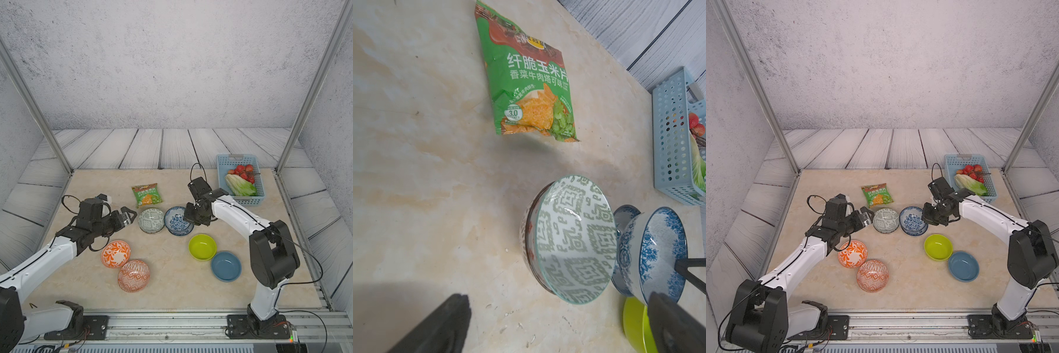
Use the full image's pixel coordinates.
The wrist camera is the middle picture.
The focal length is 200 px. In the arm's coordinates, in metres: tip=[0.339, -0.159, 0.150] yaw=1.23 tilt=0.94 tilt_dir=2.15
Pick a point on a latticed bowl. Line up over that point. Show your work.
Latticed bowl: at (528, 245)
Spot straight below the gripper: (464, 263)
Gap right in the picture ≈ 0.035 m
Gap up in the picture ≈ 0.018 m
Picture right, in the arm's axes = (cos(yaw), sin(yaw)) = (cos(1.23), sin(1.23)) = (0.334, 0.942)
Picture up, in the arm's axes = (-sin(yaw), cos(yaw)) = (-0.942, 0.334)
Move = gap right * picture right + gap up * picture up = 0.035 * (0.334, 0.942) + 0.018 * (-0.942, 0.334) = (-0.005, 0.039) m
Goal = tip + move = (0.339, -0.159) + (-0.005, 0.039) = (0.334, -0.120) m
Length of the move = sqrt((-0.005)^2 + 0.039^2) = 0.039 m
Already lined up (within 0.02 m)? 0.039 >= 0.02, so no
